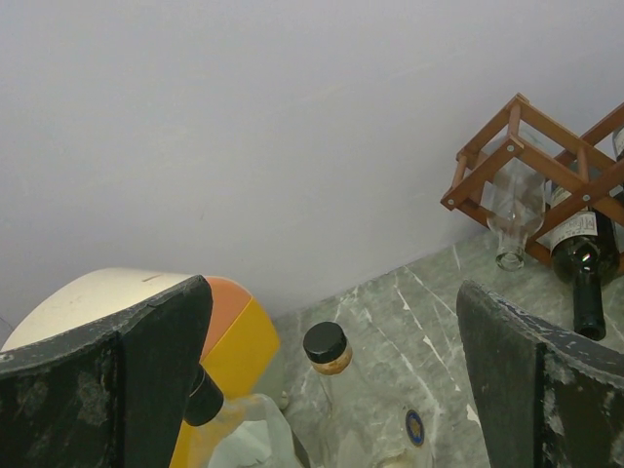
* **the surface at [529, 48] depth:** 22 in.
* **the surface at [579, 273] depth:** 18 in.
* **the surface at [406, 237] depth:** 27 in.
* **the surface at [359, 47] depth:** 21 in.
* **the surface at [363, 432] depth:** 12 in.
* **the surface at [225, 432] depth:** 12 in.
